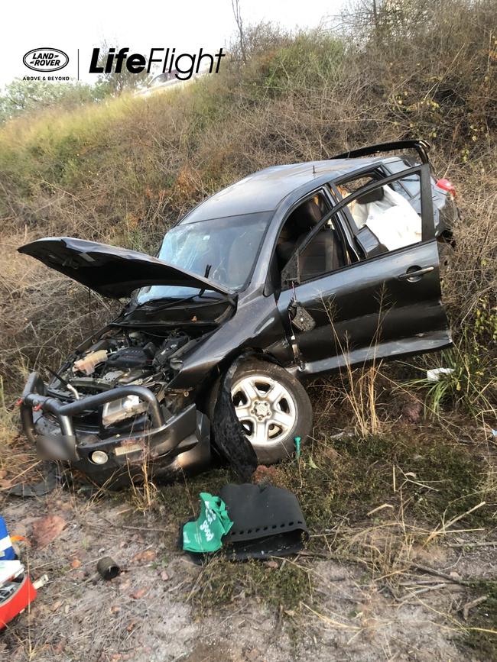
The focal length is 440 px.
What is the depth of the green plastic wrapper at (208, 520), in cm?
245.1
